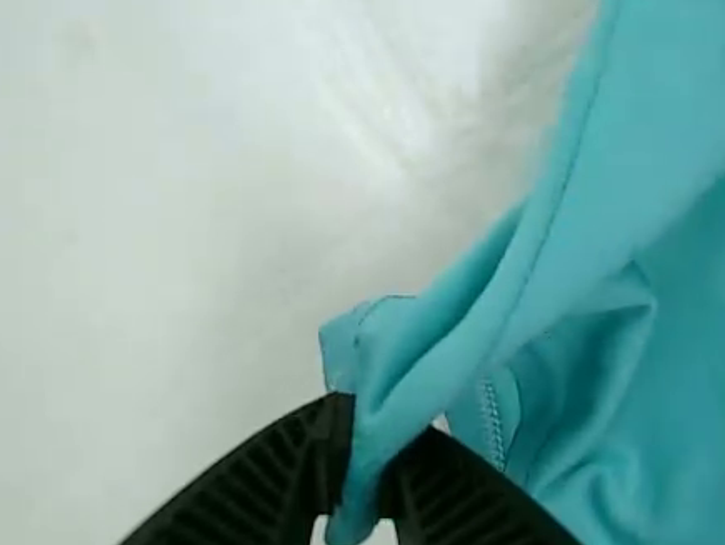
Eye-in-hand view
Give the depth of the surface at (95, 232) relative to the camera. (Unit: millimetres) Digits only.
342
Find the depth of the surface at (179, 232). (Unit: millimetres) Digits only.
314
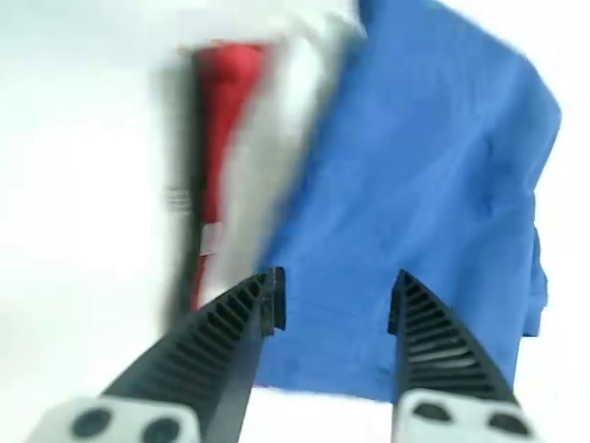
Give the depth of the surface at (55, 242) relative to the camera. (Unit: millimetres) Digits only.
228
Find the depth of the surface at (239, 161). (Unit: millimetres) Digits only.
184
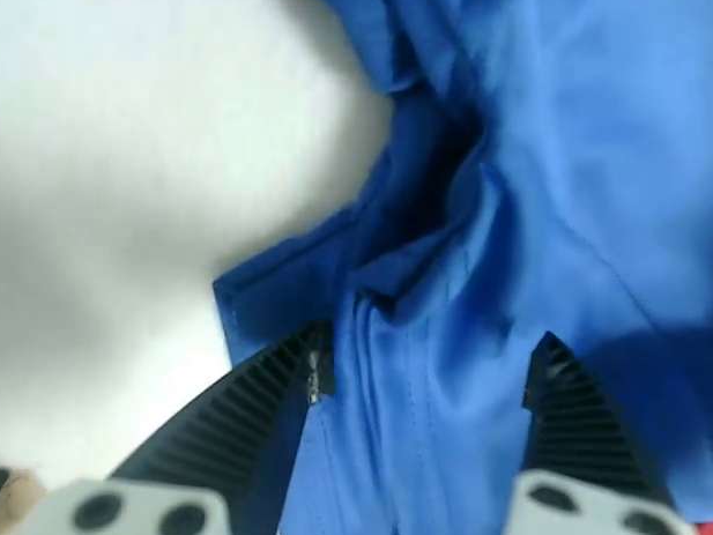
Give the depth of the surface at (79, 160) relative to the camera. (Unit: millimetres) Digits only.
107
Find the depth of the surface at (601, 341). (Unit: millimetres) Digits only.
144
